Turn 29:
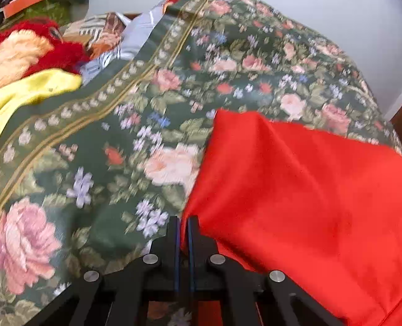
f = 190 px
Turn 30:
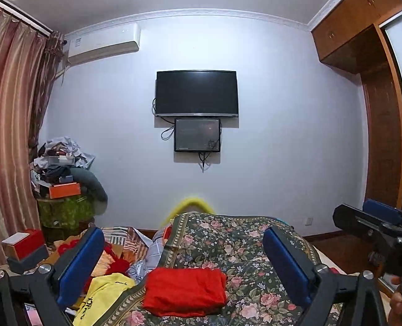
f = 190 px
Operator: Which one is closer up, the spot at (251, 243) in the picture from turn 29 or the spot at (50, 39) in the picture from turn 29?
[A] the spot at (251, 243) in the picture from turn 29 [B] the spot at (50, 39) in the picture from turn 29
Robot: [A] the spot at (251, 243) in the picture from turn 29
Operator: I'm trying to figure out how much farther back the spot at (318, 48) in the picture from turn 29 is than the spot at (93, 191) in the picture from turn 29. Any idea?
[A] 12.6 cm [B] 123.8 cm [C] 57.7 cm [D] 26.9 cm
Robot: [D] 26.9 cm
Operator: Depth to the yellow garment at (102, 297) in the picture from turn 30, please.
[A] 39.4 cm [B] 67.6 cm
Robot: [A] 39.4 cm
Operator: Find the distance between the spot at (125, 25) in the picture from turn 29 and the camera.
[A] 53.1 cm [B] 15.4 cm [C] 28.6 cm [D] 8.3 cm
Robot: [A] 53.1 cm
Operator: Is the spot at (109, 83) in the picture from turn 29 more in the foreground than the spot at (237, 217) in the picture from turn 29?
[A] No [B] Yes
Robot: [A] No
